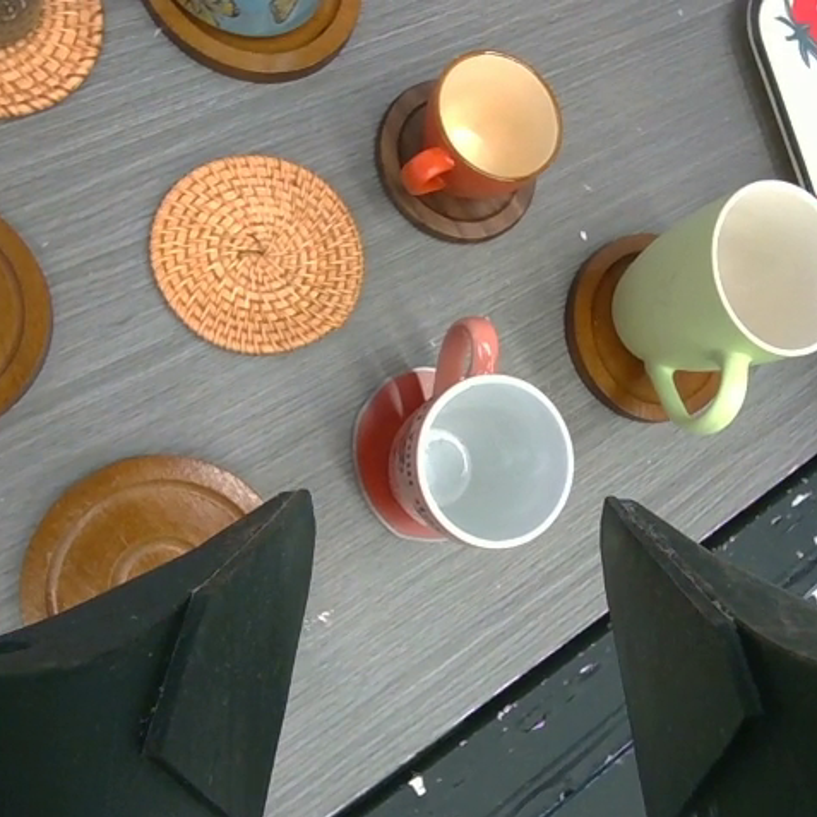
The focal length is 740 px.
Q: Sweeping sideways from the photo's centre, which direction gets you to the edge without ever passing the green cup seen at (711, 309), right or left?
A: Left
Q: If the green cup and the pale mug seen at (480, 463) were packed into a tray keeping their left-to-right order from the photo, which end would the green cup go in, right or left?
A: Right
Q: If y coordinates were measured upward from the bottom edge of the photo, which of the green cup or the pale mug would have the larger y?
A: The green cup
